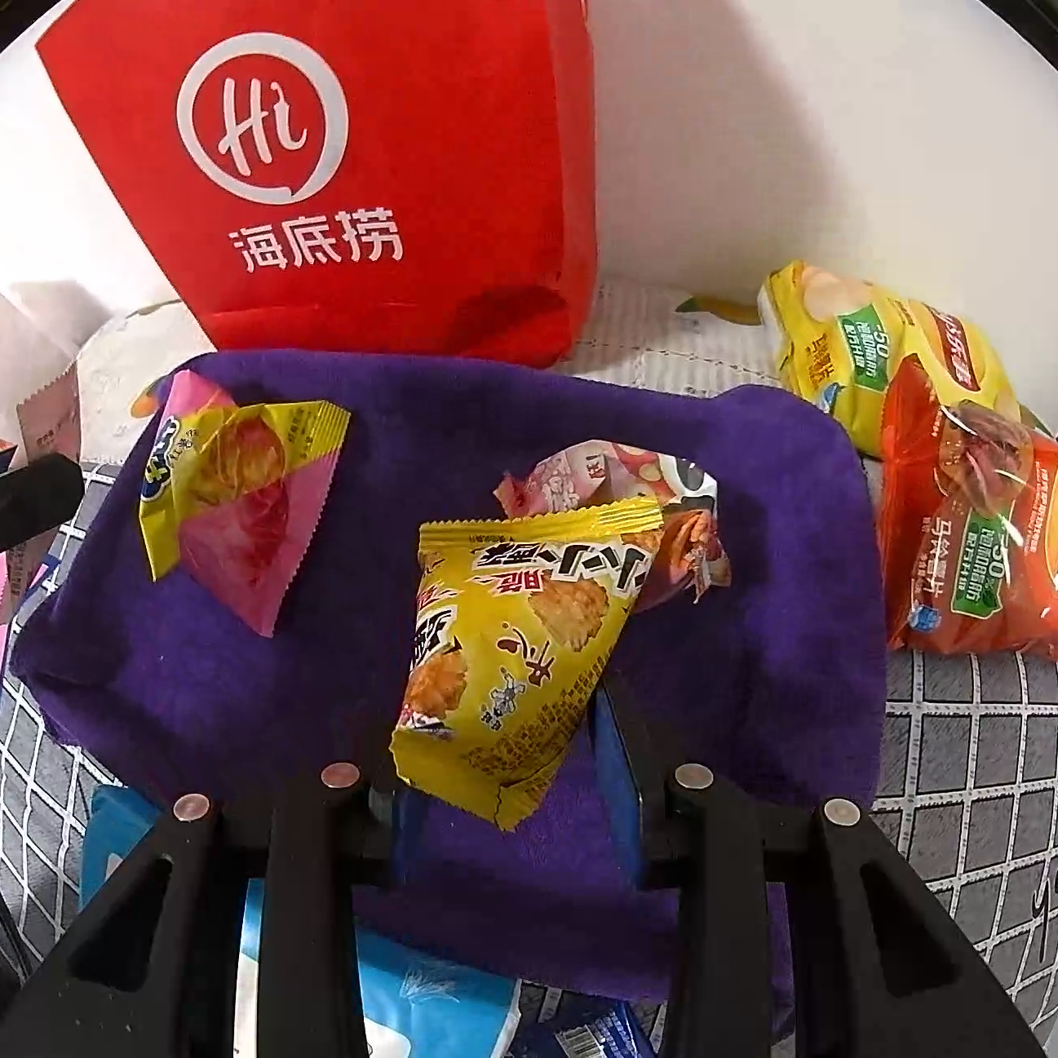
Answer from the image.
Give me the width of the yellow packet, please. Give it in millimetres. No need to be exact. Best guess: 43 mm.
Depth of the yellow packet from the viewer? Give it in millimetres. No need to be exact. About 94 mm.
